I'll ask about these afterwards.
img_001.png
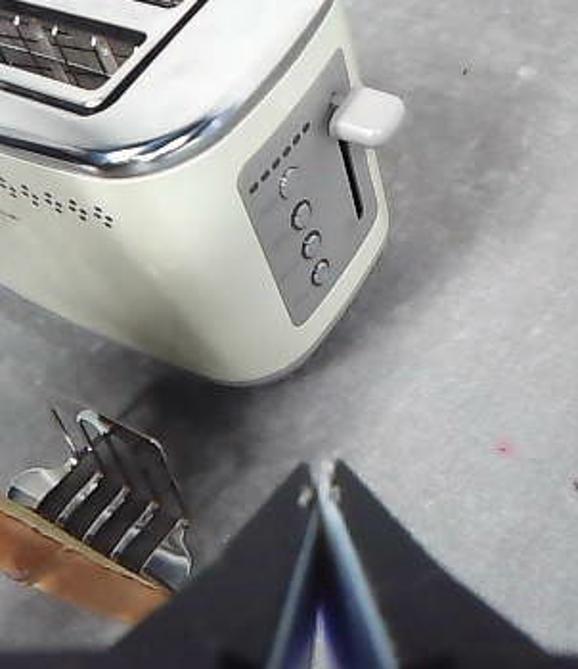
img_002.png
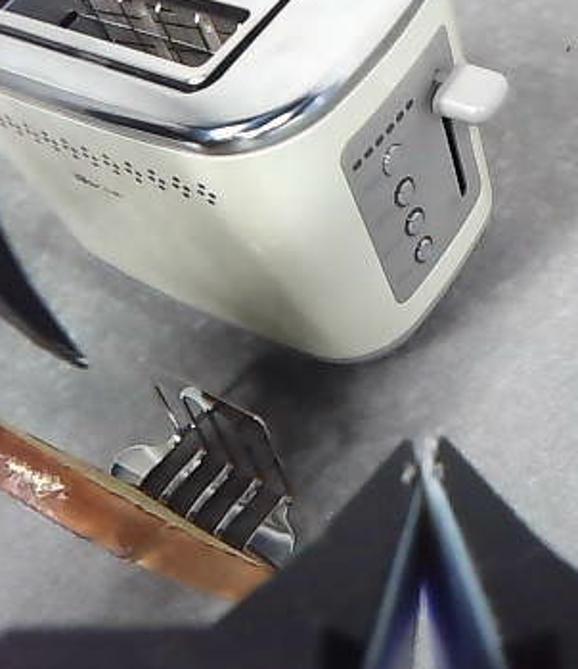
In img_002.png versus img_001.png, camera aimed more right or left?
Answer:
left
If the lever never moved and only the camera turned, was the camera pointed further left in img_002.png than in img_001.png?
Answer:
yes
